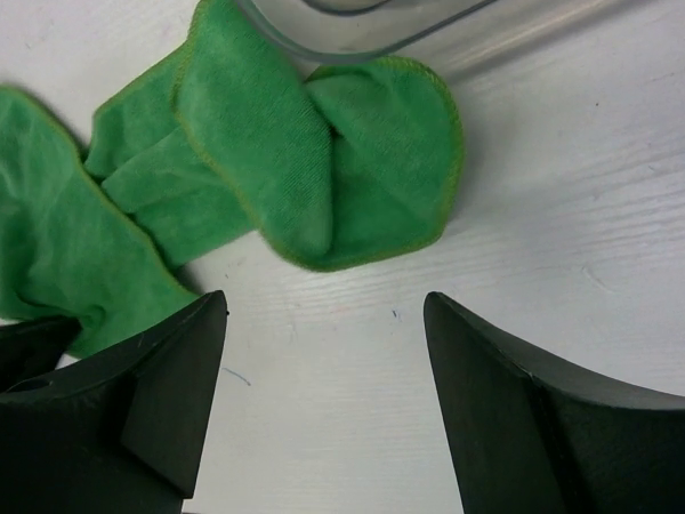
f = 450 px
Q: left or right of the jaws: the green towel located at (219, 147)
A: Going by the photo, left.
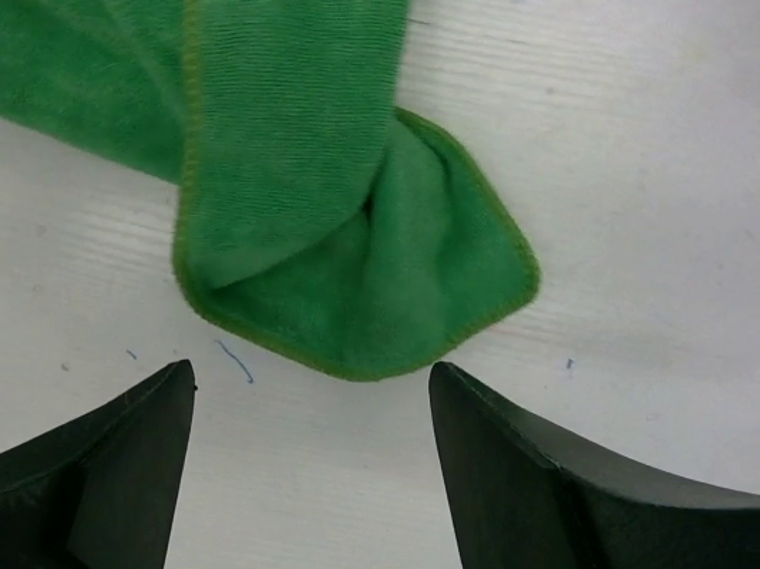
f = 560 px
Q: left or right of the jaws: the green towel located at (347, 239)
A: Going by the photo, right.
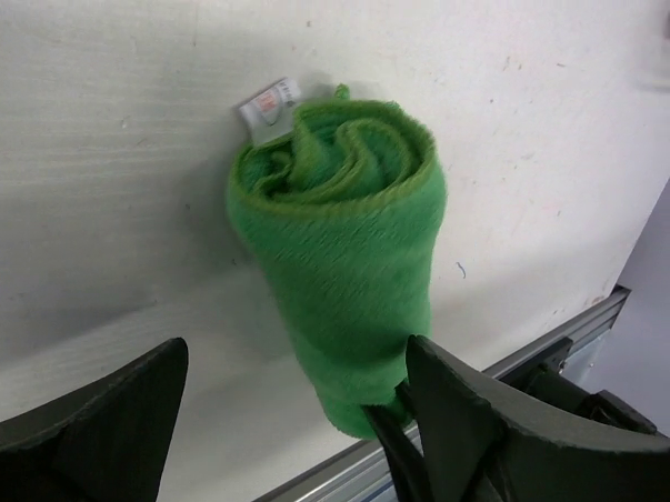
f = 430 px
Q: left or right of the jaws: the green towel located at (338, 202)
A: Going by the photo, right.
